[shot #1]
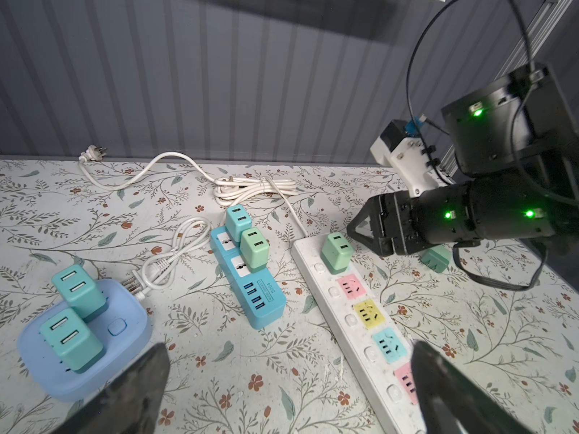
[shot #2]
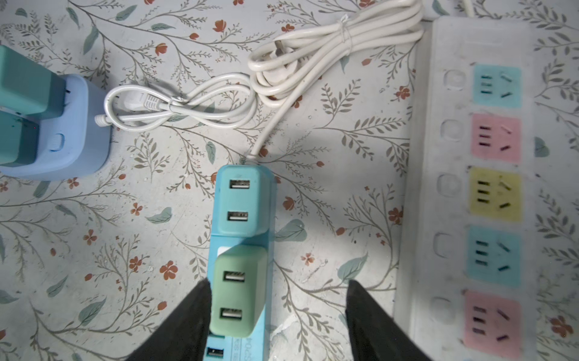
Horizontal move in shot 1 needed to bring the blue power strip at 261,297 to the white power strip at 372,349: right.
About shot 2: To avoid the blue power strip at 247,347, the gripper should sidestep right.
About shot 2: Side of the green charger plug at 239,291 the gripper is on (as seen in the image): right
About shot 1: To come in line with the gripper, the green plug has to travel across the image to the left.
